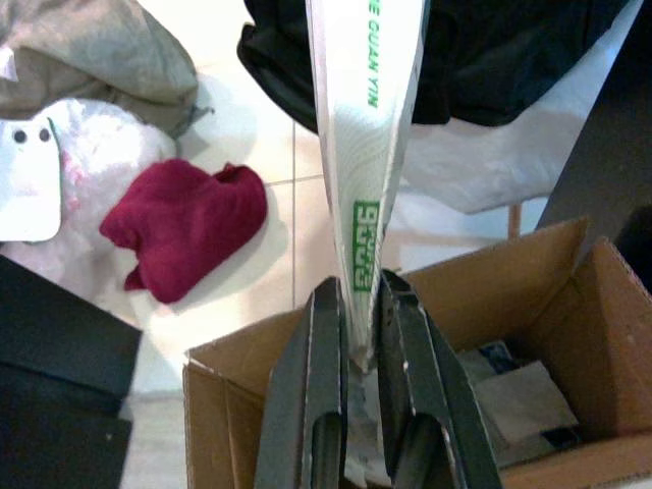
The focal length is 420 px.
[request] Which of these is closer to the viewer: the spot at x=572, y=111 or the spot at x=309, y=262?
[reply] the spot at x=572, y=111
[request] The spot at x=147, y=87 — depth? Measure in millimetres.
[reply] Approximately 1014 mm.
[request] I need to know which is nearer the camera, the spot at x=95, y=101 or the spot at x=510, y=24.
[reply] The spot at x=510, y=24, I think.
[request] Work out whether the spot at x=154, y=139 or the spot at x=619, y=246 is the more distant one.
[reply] The spot at x=154, y=139, it's more distant.
